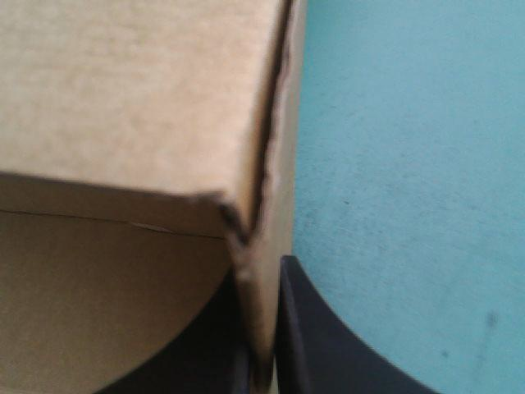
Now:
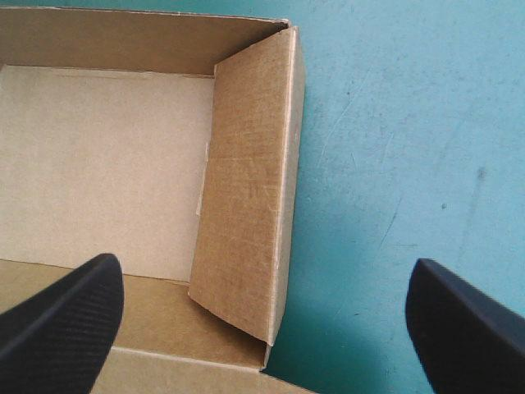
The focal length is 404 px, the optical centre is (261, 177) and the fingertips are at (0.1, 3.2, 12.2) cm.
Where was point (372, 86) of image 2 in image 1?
[373, 200]
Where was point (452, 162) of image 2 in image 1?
[458, 301]
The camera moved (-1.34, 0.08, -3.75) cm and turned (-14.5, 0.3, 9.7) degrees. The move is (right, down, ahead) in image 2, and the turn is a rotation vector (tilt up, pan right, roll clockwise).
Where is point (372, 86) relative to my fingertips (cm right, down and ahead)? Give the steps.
In image 1: (373, 200)
Lens distortion: small
Without the rotation = (373, 200) rotated by (14.5, -0.3, -9.7) degrees = (367, 78)
Parallax in y = 78 - 86 = -8 px, too small to triangulate
Depth by eye ≈ 33.2 cm
Right of the camera = (x - centre x) × depth / focal length = (372 - 261) × 33.2 / 404 = 9.1 cm
Down from the camera = (y - centre y) × depth / focal length = (86 - 177) × 33.2 / 404 = -7.5 cm
Offset = (right, down, depth) - fingertips = (9.1, -7.5, 33.2) - (0.1, 3.2, 12.2) = (9.0, -10.7, 21.0) cm
Would the fingertips close on that exact spot? no
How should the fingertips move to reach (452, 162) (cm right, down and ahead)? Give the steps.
In image 1: (458, 301)
Lens distortion: small
Without the rotation = (458, 301) rotated by (14.5, -0.3, -9.7) degrees = (458, 162)
Parallax in x = 458 - 452 = 6 px, too small to triangulate
Depth by eye ≈ 31.7 cm
Right of the camera ≈ 14.8 cm
Down from the camera ≈ -1.2 cm
Offset = (right, down, depth) - fingertips = (14.8, -1.2, 31.7) - (0.1, 3.2, 12.2) = (14.7, -4.4, 19.5) cm
Would the fingertips close on that exact spot? no
